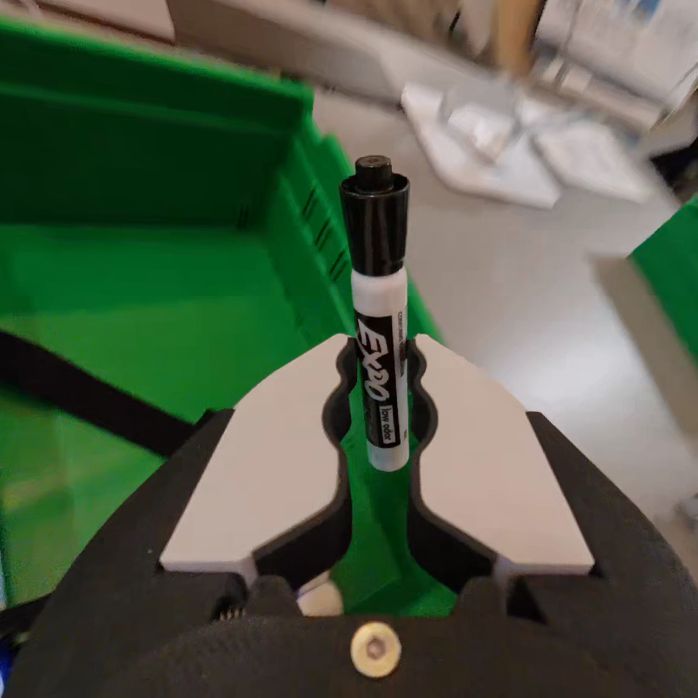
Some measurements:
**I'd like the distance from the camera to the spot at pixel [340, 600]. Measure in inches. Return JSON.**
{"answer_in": 7.8}

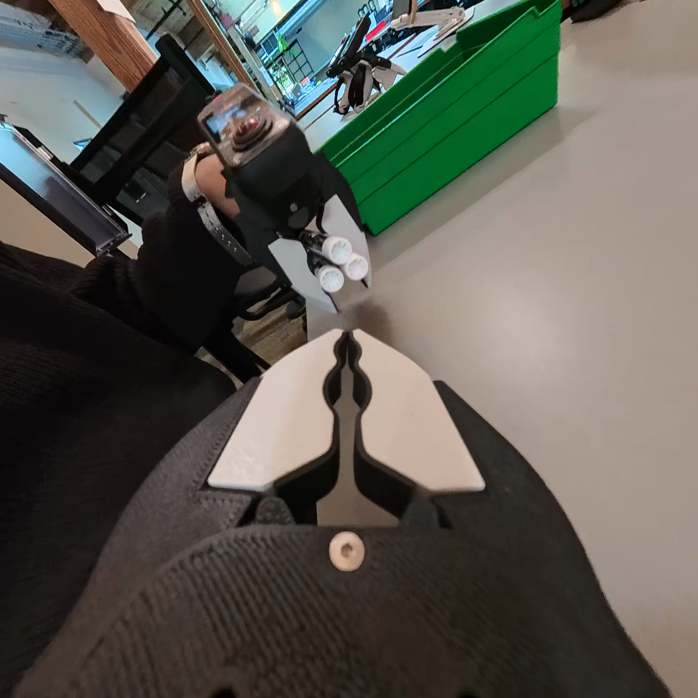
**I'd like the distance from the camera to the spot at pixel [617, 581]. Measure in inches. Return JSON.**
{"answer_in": 4.4}

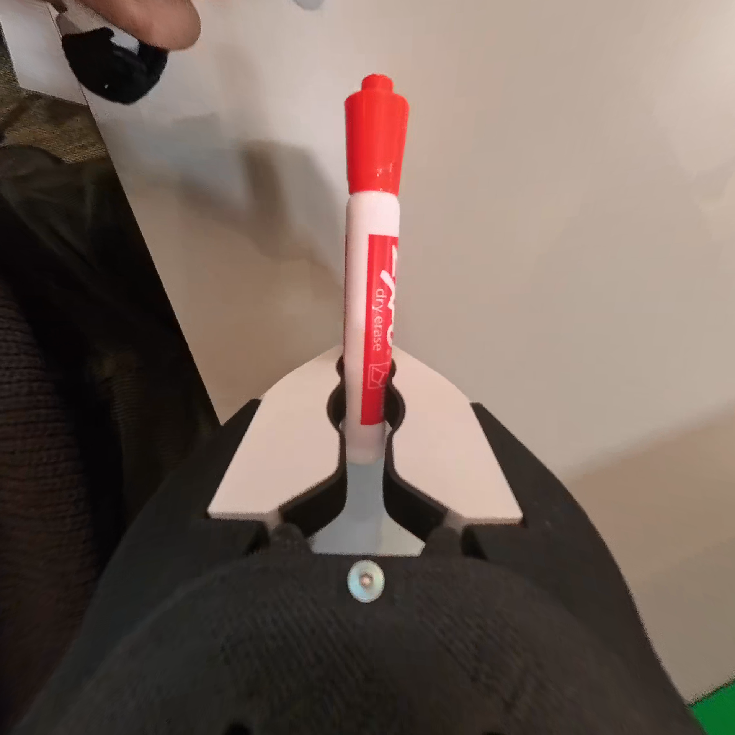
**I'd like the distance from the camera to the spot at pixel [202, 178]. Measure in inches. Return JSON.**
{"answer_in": 6.4}

